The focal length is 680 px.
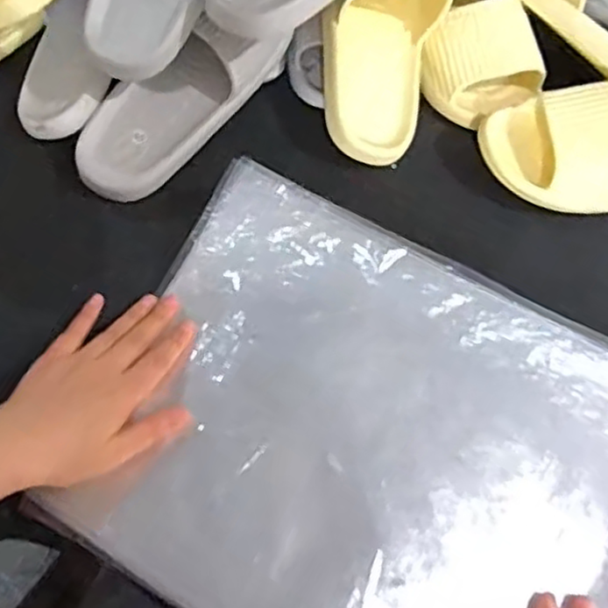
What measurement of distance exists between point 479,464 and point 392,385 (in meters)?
0.077

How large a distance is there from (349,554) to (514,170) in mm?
348

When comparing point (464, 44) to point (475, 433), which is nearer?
point (475, 433)

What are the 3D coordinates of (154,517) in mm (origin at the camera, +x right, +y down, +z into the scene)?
(-98, 138, 444)

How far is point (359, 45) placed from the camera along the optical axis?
60.5 cm

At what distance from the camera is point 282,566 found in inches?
17.41

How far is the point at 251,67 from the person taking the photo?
1.902 feet

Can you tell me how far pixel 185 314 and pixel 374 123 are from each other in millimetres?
242

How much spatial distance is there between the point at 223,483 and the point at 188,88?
34.6cm

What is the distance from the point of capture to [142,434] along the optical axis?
1.524 ft

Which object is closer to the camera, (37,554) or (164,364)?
(164,364)

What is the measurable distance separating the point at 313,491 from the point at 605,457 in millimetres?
199

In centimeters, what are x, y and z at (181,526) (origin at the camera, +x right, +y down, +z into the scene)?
(-8.1, 14.3, 44.5)

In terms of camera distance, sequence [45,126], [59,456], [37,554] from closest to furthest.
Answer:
[59,456] → [45,126] → [37,554]

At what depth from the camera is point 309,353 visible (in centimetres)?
51.3

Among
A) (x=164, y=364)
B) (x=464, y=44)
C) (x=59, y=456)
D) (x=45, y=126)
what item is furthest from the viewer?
(x=464, y=44)

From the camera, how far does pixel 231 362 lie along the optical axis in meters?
0.508

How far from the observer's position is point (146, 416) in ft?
1.545

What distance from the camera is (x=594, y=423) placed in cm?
49.4

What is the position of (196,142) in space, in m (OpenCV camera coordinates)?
(-0.095, -0.142, 0.580)

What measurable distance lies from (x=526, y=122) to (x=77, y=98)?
395 millimetres

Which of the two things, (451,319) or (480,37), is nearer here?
(451,319)

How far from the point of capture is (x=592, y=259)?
59.2 centimetres
